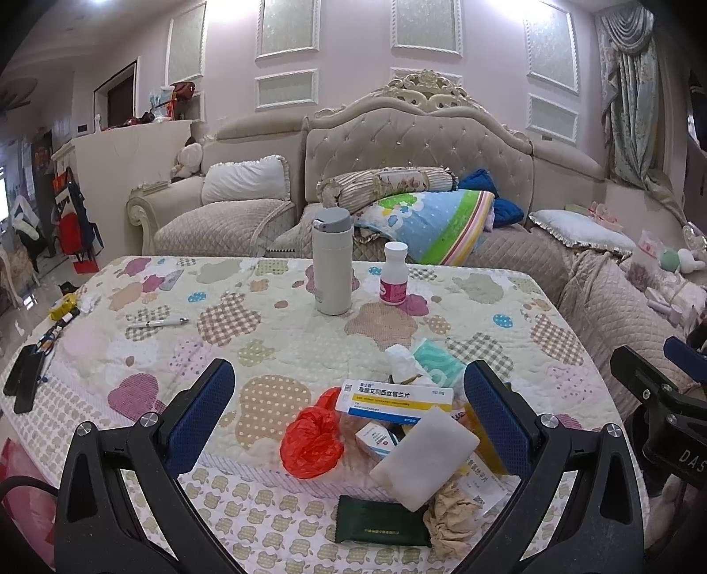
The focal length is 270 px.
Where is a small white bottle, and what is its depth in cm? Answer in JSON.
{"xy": [393, 276], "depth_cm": 46.5}
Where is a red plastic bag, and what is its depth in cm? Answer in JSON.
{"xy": [310, 447], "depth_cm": 21.7}
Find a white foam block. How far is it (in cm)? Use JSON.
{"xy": [438, 445], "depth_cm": 19.2}
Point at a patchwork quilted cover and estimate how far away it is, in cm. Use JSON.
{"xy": [251, 311], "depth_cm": 46.8}
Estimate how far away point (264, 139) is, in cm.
158.8
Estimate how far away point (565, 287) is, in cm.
99.9
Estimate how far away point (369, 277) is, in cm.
57.2
